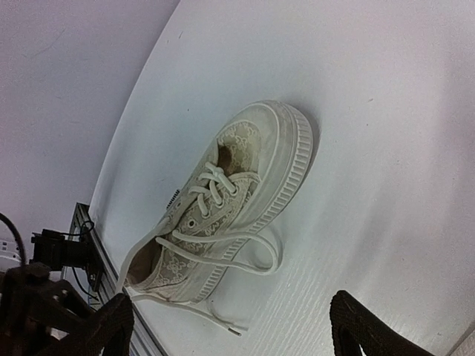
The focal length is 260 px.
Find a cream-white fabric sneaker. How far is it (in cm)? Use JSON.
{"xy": [249, 172], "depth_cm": 21.1}
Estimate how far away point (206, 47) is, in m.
0.422
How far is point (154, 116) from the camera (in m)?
0.488
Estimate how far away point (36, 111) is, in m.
0.508
